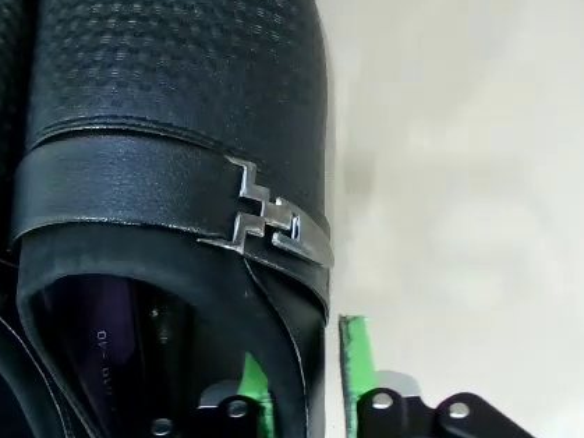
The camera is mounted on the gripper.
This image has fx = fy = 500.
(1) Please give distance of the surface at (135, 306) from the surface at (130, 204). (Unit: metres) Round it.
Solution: 0.05 m
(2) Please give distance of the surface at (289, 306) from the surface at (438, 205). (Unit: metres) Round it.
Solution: 0.09 m
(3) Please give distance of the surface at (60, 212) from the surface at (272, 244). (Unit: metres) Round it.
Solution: 0.05 m
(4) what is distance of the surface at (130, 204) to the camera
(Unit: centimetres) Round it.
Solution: 11 cm
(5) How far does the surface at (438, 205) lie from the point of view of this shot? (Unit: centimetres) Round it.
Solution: 19 cm
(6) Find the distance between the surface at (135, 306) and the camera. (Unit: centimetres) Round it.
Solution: 15 cm
